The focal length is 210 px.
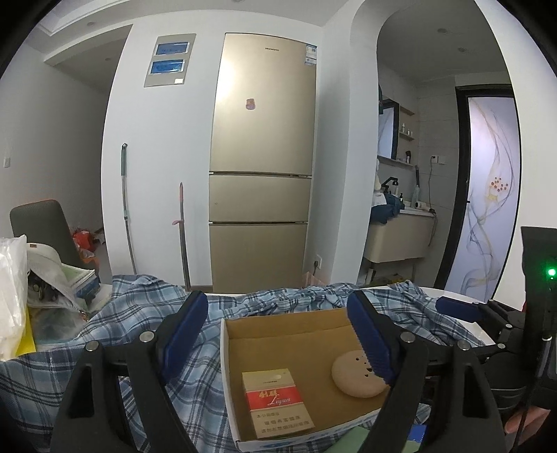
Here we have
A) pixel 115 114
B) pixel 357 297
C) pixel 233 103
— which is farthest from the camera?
pixel 115 114

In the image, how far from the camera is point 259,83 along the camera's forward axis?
2.865 feet

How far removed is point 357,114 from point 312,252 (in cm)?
107.2

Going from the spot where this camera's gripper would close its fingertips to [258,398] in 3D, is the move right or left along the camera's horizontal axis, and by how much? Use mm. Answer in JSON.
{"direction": "left", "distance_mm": 20}

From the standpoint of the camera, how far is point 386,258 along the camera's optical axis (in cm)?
150.2

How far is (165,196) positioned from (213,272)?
71.8 centimetres

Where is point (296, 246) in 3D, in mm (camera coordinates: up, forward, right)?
(-63, 1180, 101)

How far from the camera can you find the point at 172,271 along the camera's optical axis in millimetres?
1536

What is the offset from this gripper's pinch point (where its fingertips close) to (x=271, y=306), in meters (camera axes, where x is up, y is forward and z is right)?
(-0.085, 0.214, -0.012)

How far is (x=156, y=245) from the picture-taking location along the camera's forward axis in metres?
1.445

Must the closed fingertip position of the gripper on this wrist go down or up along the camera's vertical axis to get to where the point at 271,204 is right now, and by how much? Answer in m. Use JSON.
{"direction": "up", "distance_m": 0.190}

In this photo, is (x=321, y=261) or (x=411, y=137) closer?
(x=321, y=261)

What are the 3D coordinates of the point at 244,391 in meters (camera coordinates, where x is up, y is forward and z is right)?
(-0.166, 0.181, -0.036)

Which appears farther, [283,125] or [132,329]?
[283,125]

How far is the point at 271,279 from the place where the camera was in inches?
47.26

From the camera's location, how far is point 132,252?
1397 millimetres

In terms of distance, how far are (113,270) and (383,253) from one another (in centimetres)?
217.4

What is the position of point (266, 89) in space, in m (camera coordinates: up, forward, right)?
(0.727, 0.892, -0.060)

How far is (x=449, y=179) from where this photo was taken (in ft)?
4.910

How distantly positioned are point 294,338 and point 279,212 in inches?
33.29

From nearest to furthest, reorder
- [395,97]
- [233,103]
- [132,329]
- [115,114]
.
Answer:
[132,329], [233,103], [115,114], [395,97]

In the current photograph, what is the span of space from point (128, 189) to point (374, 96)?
1847mm

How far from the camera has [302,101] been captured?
0.952 m

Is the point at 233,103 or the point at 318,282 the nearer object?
the point at 233,103

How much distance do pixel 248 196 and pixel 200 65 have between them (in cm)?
114.8

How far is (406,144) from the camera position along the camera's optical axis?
5.711 feet

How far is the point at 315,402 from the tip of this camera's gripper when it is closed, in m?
0.173
